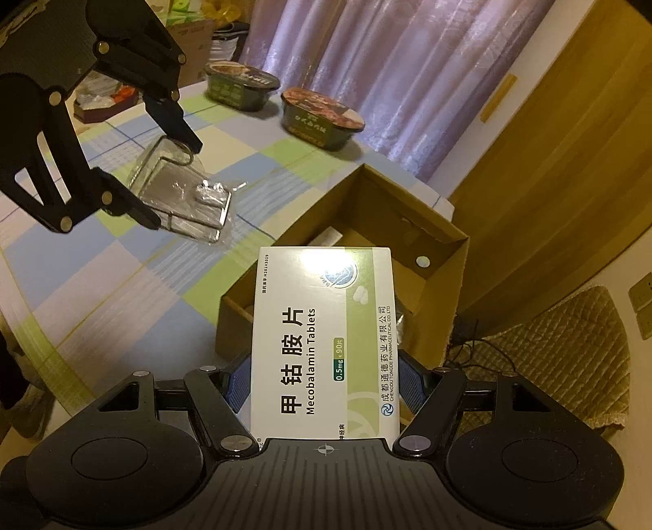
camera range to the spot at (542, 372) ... 594 millimetres.
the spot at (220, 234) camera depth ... 183 millimetres.
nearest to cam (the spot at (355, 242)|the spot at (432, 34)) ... The spot at (355, 242).
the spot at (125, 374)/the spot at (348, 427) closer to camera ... The spot at (348, 427).
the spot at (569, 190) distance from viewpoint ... 556 millimetres.
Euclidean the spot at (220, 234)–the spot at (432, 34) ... 1534 millimetres.
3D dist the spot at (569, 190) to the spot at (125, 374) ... 950 millimetres.
